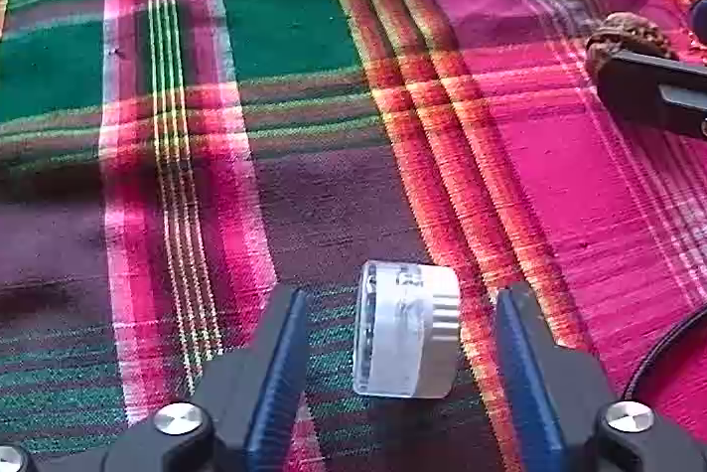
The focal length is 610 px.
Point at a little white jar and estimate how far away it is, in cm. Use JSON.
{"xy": [404, 331], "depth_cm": 11.0}
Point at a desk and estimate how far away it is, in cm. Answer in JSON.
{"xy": [74, 66], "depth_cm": 16.3}
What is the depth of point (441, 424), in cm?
12.1
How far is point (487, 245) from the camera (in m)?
0.148
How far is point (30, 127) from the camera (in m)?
0.147
